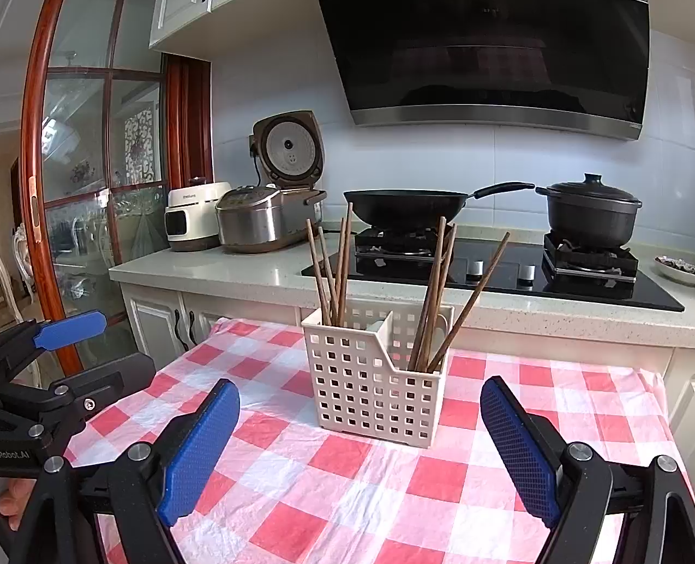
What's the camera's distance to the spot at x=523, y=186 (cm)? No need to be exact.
79
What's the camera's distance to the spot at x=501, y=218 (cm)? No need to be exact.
99
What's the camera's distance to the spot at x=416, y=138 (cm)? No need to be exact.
102
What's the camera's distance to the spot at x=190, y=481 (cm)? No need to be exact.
7
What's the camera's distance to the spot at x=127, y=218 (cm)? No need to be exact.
136
